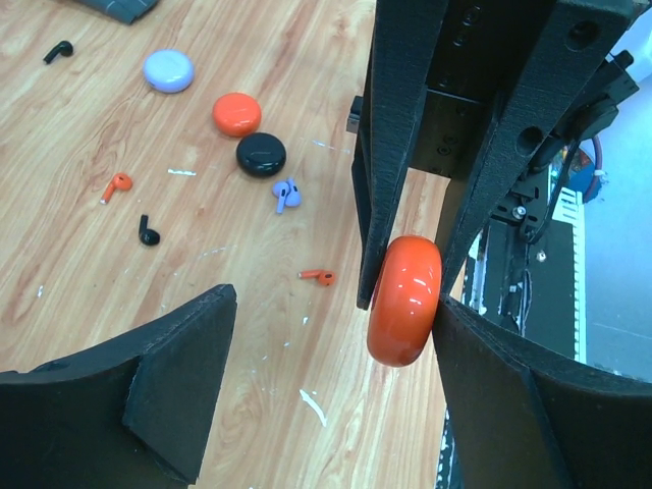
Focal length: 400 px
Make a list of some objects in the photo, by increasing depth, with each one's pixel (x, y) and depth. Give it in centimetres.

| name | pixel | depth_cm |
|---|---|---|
| black earbud | [150, 237] | 34.7 |
| red earbud | [324, 277] | 35.6 |
| lavender earbud | [281, 189] | 38.2 |
| lavender earbud | [293, 199] | 38.2 |
| black earbud | [64, 48] | 41.3 |

